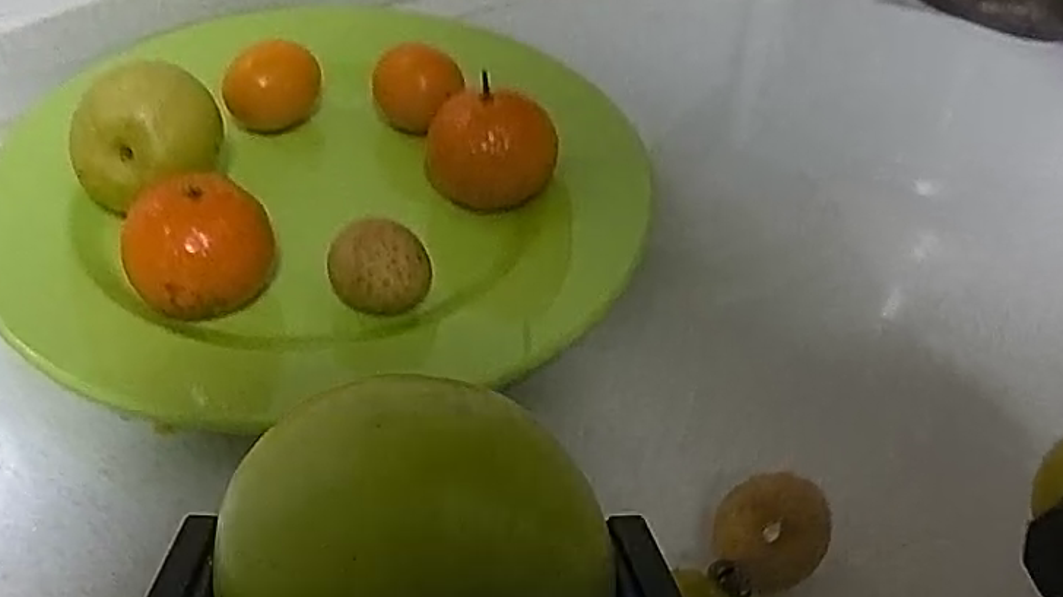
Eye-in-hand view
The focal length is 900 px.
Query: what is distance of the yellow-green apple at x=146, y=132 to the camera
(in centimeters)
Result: 25.9cm
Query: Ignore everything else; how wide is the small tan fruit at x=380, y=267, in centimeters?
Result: 2.9cm
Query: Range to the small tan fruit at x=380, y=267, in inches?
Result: 9.5in
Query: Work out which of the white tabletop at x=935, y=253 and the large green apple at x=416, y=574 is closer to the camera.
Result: The large green apple
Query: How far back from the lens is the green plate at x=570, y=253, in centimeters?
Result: 26.0cm
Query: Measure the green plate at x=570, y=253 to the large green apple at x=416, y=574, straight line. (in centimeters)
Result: 18.1cm
